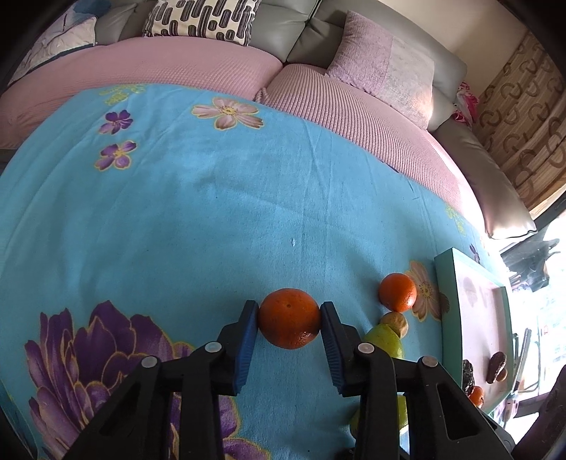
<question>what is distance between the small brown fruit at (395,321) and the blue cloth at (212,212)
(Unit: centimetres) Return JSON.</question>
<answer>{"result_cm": 16.6}</answer>
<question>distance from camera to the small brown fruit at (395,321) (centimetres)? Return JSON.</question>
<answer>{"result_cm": 15.3}</answer>
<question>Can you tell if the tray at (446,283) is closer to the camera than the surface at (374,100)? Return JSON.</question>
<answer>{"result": true}</answer>
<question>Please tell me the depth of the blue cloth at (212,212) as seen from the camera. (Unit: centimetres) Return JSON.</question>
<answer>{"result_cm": 15.4}</answer>
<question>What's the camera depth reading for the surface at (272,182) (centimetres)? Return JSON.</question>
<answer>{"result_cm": 18.9}</answer>
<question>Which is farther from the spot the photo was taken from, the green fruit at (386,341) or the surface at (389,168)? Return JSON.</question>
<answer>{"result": "surface at (389,168)"}</answer>
